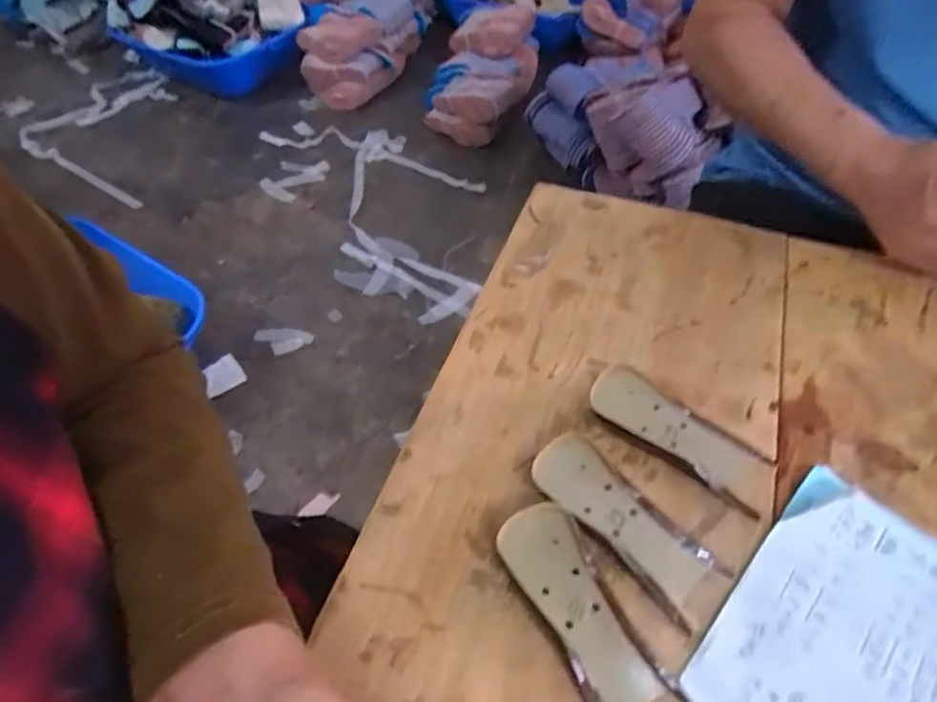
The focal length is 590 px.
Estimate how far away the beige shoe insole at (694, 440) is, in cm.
38.5
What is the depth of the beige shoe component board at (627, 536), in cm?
35.0
